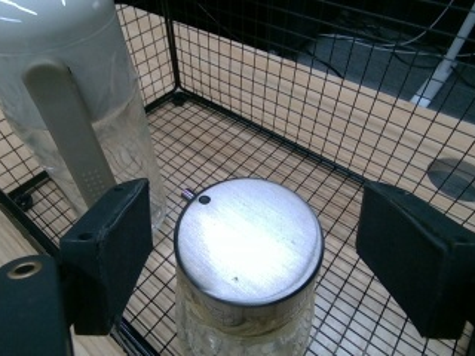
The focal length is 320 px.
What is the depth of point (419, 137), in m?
0.30
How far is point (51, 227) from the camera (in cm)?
24.3
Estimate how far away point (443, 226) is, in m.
0.07
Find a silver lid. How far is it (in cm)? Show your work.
Pixel: (247, 233)
Opposite edges: (175, 242), (321, 242)
Span in pixels = 321 - 175 = 146 px
Physical span: about 4.8 cm
Distance = focal length * physical span / span in pixels = 320 * 4.8 / 146 = 10.5 cm
